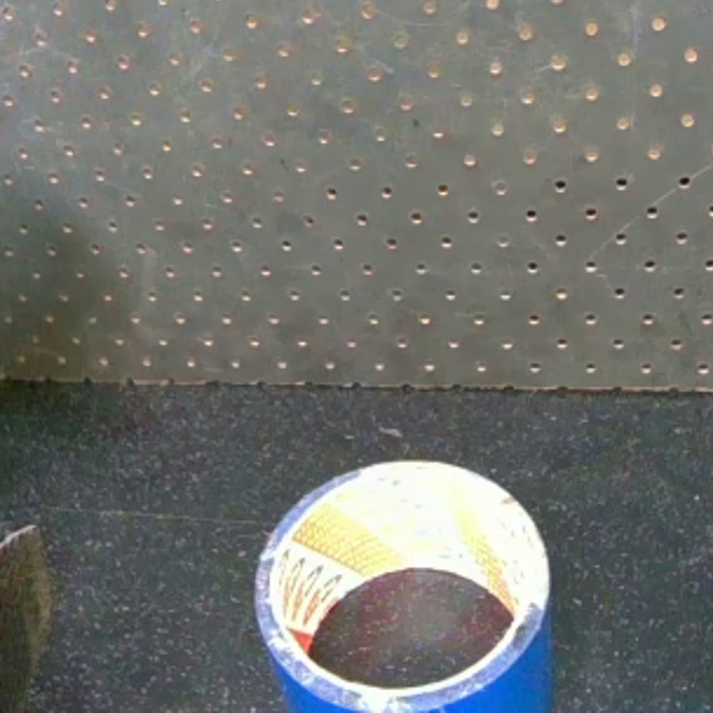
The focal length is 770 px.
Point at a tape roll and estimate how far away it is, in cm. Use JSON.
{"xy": [406, 517], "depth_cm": 27.2}
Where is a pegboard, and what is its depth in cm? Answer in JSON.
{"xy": [700, 130], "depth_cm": 30.7}
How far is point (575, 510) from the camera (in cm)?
30.6
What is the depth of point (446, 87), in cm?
31.9
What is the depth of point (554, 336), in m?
0.360
